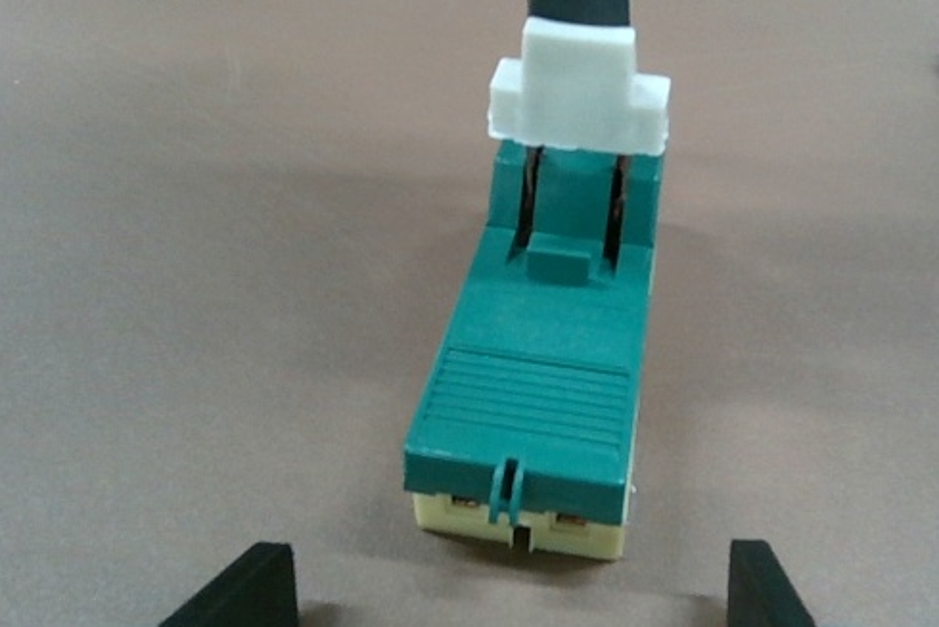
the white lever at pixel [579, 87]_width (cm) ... 2.7
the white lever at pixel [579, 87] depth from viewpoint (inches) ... 6.6
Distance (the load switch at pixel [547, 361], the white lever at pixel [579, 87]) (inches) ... 2.5
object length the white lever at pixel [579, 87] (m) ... 0.041
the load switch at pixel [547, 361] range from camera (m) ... 0.155
